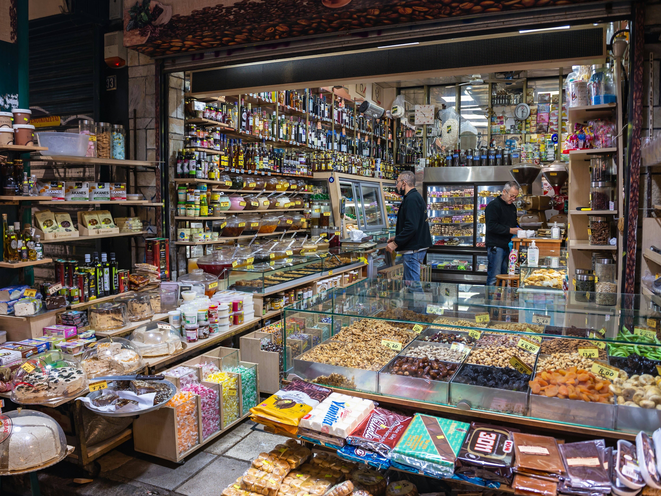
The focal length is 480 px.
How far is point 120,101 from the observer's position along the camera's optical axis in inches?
208

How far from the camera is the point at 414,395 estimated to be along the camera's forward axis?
2.28 m

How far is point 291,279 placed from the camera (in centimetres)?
501

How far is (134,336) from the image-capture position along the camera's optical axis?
351 centimetres

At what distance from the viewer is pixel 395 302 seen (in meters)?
3.12

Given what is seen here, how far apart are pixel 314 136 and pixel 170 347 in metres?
4.99

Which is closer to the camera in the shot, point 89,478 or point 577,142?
point 89,478

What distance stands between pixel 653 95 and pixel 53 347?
461 cm

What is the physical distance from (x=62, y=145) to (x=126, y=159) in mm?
884

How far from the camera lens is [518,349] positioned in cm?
253

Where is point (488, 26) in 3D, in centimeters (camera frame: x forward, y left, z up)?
(374, -123, 171)

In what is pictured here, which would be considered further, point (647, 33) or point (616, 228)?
point (616, 228)

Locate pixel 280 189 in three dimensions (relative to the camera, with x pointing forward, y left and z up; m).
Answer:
(6.61, 0.69, 0.81)

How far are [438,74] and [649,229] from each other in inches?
82.1

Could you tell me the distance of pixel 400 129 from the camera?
37.6ft

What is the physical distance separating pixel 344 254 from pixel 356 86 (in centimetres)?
431

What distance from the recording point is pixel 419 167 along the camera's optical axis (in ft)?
31.8

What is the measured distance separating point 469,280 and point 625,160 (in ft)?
18.4

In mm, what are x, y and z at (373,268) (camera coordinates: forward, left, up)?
(7257, -647, -306)

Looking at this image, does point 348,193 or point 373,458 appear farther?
point 348,193

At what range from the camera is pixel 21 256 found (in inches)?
141

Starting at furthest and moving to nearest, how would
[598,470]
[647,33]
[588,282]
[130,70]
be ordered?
[130,70], [588,282], [647,33], [598,470]

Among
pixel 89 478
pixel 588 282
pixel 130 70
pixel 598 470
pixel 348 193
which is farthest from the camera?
pixel 348 193
